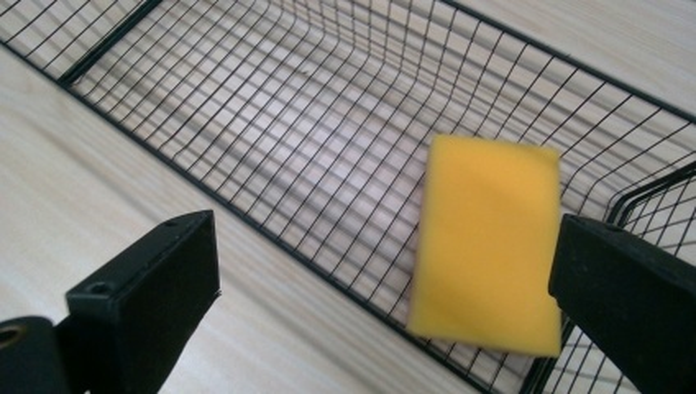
The spot at pixel (473, 156) vs the basket at (247, 115): is the first one farther from the camera? (yes/no) -> no
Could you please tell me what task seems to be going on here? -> The gripper seems to be picking up a yellow block from a wire basket or placing it there.
Is it the case that the spot at pixel (462, 176) lies farther from the camera than the spot at pixel (391, 164)? (yes/no) -> no
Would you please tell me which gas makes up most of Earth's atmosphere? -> Nitrogen.
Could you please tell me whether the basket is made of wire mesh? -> Yes, it is.
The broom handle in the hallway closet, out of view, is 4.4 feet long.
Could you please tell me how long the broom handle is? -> The broom handle is 4.4 feet long.
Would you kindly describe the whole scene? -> A dark wire mesh basket rests on a pale, wood-grained surface. A yellow rectangular block, which looks like a sponge or piece of foam, is at the basket, and black gripper fingers reach in from the left and right edges.
